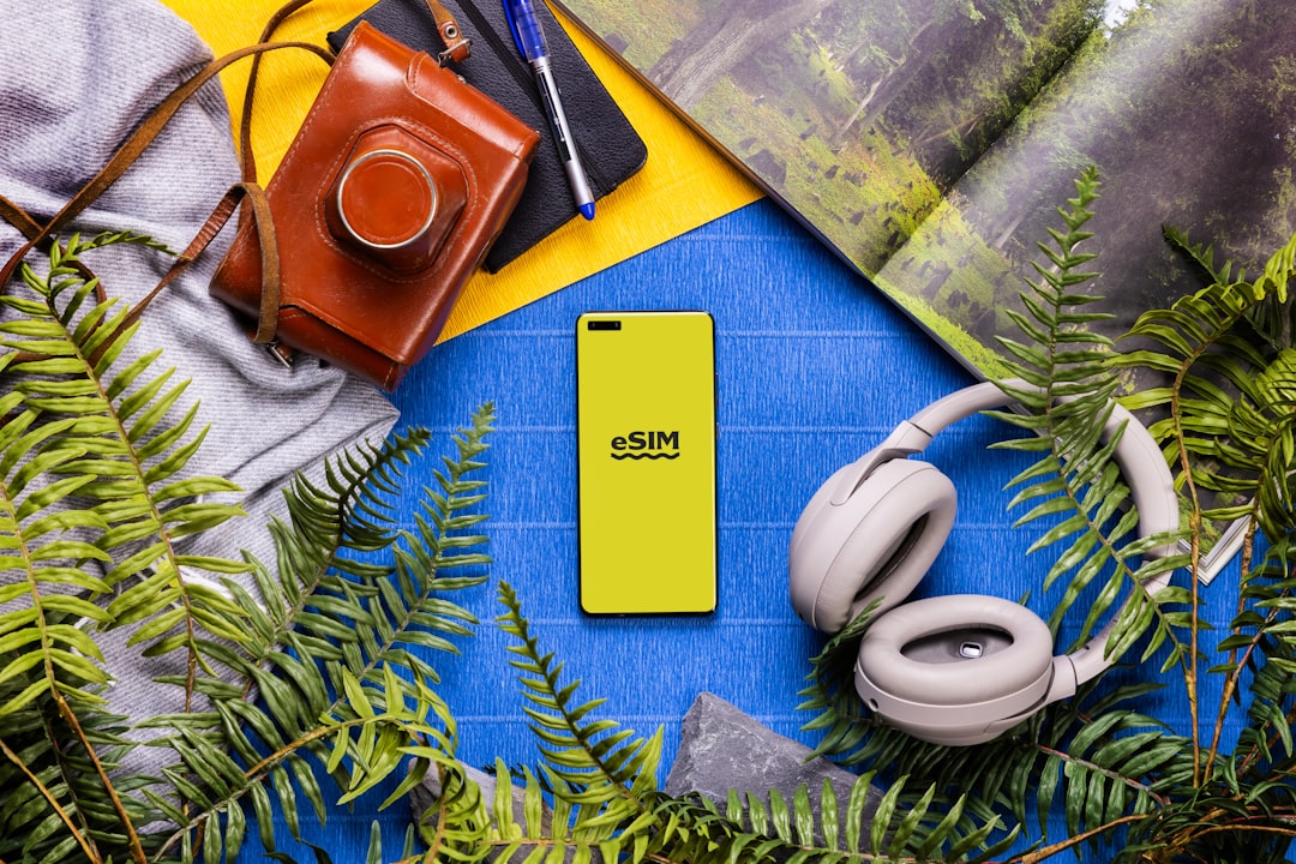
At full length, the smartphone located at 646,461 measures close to 15.8 cm.
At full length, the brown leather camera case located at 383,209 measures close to 15.5 cm.
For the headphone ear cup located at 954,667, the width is 7.0 cm.
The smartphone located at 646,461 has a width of 7.1 cm.
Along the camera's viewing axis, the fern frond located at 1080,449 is 69.4 cm out.
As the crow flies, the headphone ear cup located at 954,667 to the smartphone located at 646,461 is 19.1 cm.
